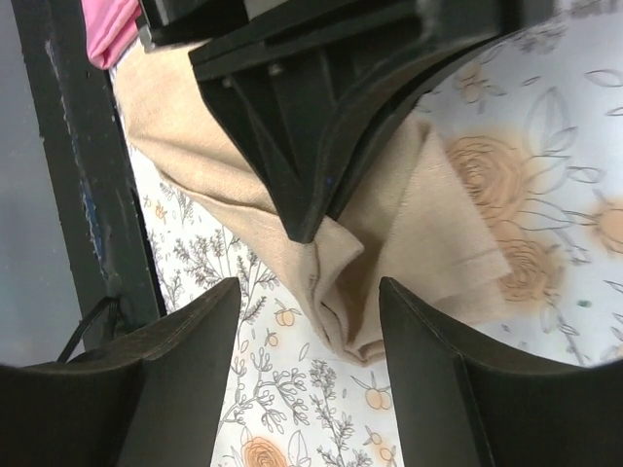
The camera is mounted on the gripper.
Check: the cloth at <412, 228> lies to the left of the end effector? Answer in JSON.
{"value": false}
